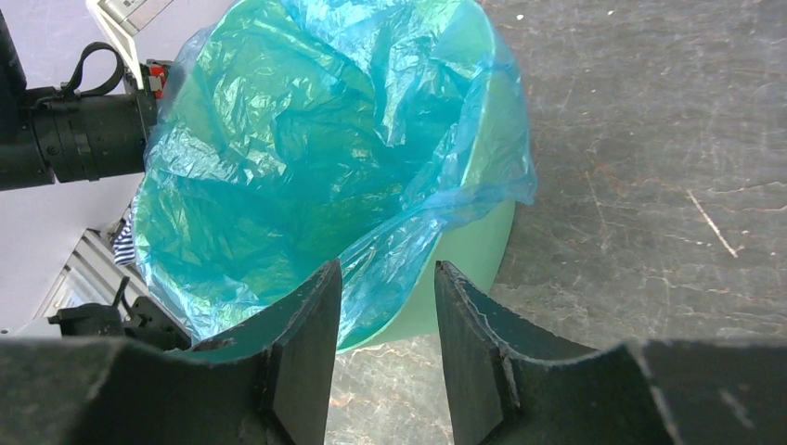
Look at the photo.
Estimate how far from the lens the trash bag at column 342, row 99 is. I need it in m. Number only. 0.280
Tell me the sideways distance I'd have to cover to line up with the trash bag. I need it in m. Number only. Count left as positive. 0.032
